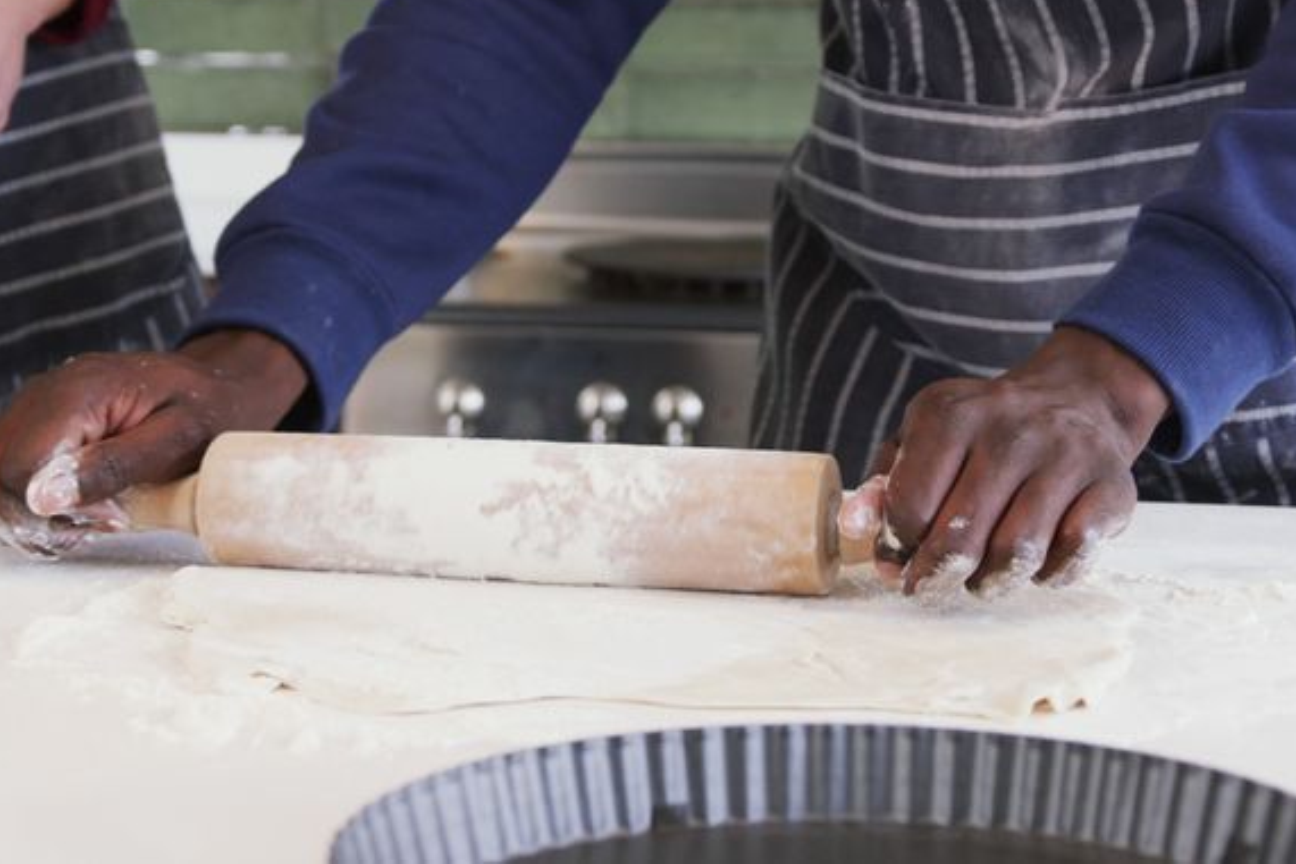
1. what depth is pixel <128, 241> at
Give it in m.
1.945 metres
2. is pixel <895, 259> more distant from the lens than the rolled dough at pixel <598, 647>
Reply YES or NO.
YES
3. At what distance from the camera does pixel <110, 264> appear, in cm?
193.1 centimetres
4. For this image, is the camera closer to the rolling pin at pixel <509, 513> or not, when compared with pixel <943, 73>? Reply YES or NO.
YES
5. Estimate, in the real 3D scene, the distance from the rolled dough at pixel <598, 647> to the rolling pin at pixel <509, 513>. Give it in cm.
10.5 centimetres
